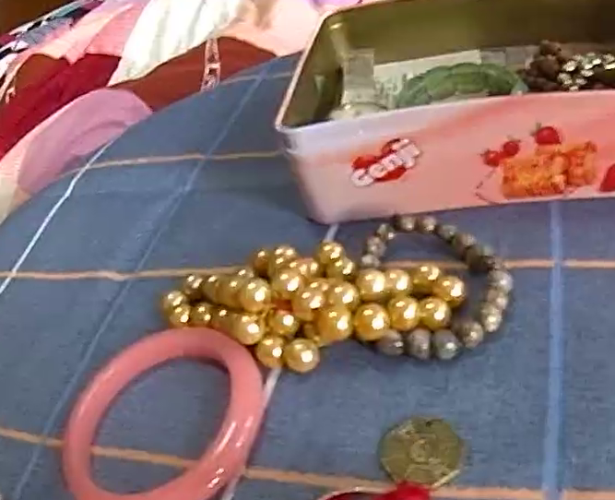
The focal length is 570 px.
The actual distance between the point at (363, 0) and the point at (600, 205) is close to 94 cm.
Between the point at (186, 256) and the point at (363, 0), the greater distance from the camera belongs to the point at (363, 0).
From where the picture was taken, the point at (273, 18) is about 76 cm away.
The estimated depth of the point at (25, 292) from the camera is 27 cm.
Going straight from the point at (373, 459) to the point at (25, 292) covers 21 cm.
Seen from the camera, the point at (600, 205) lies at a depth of 20 cm.
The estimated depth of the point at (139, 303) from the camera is 24 cm.
